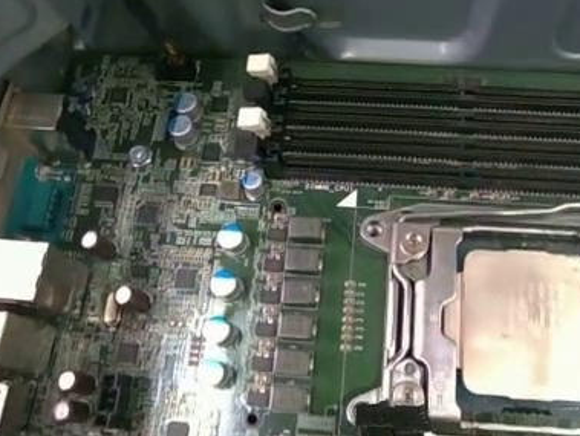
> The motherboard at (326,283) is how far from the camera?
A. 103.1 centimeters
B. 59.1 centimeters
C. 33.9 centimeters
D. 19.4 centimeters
D
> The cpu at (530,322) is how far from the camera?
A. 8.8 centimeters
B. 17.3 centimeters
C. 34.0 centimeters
B
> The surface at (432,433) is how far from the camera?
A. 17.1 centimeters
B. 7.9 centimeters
A
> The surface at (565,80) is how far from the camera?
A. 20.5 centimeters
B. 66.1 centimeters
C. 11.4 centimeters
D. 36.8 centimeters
A
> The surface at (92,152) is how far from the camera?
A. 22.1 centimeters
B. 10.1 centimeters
A
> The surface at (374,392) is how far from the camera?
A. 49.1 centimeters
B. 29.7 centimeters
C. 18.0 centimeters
C
